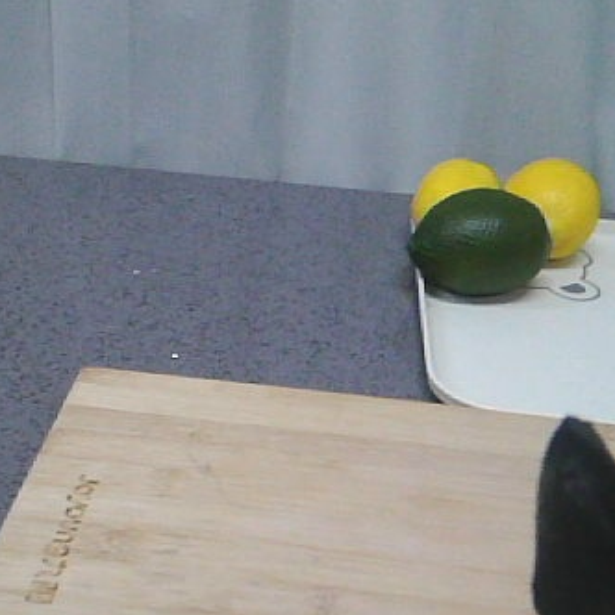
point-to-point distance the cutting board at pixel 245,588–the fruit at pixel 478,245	0.290 meters
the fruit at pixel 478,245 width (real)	0.084 meters
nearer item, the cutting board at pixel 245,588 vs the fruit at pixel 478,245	The cutting board
